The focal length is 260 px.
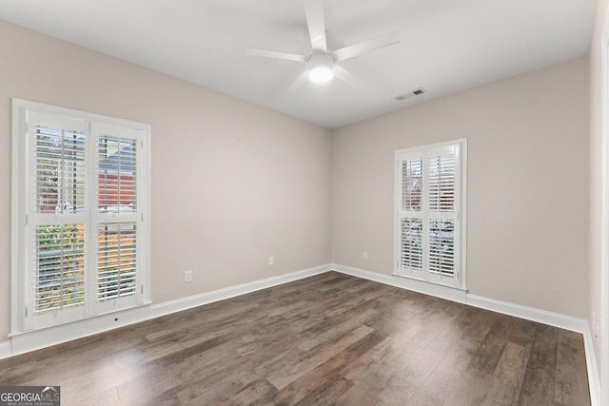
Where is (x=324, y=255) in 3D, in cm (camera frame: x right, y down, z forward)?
(37, 98, 492)

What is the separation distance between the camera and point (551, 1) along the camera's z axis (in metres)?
1.89

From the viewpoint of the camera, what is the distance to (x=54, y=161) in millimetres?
2299

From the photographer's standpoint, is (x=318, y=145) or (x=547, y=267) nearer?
(x=547, y=267)

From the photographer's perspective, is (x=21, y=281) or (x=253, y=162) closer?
(x=21, y=281)

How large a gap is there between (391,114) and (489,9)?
7.12 ft

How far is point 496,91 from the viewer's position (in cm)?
310

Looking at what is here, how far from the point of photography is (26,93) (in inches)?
86.7

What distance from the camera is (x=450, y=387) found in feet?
5.89

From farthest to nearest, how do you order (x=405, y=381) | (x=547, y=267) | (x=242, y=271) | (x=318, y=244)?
(x=318, y=244) > (x=242, y=271) > (x=547, y=267) > (x=405, y=381)

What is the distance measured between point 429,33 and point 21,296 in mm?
4081

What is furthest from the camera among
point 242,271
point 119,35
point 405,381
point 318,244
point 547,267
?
point 318,244

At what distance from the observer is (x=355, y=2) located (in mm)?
1918

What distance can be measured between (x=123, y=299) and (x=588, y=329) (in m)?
4.43

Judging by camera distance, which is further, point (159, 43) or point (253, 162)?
point (253, 162)

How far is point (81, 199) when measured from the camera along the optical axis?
242 centimetres

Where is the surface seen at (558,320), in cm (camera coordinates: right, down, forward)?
(257, 120, 266)

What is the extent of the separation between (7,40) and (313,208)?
3.94m

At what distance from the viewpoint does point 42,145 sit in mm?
2250

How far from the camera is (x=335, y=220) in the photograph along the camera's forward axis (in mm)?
5008

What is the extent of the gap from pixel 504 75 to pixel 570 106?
705mm

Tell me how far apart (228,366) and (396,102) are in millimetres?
3717

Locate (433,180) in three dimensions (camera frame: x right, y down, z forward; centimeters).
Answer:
(179, -32, 363)
